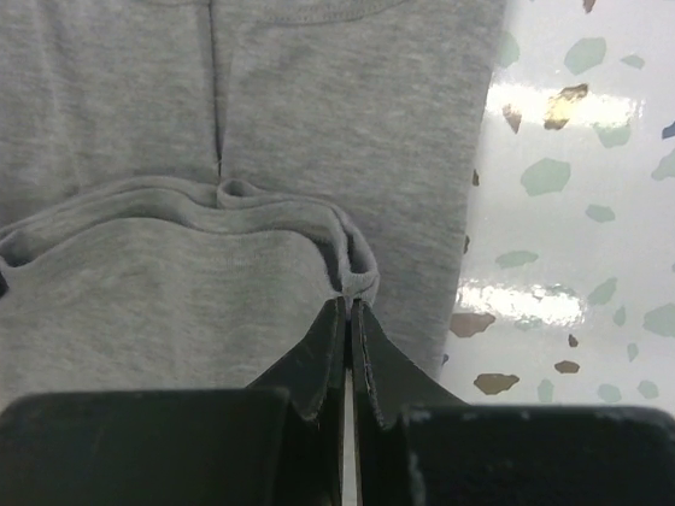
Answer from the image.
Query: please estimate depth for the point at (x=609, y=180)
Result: 7.3 inches
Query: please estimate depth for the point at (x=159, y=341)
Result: 8.5 inches
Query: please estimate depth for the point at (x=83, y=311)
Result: 8.4 inches
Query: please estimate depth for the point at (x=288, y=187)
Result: 7.7 inches
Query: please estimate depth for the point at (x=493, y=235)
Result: 7.7 inches
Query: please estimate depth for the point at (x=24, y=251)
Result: 7.6 inches
